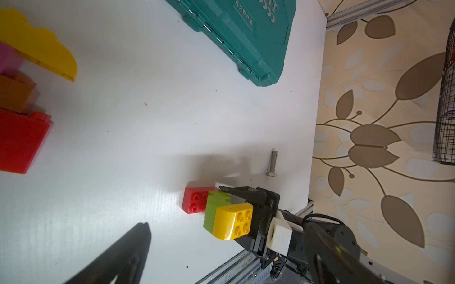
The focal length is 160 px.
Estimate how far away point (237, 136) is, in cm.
31.8
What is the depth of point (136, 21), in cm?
18.2
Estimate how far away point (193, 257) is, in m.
0.268
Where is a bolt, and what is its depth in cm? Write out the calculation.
Position in the image: (273, 163)
Edge pixels: (271, 176), (277, 151)
Apparent span = √((277 − 271)² + (176 − 151)²) = 26 px
Actual span ≈ 6.2 cm
Depth = focal length × actual span ÷ apparent span = 160 × 6.2 ÷ 26 = 38.2 cm
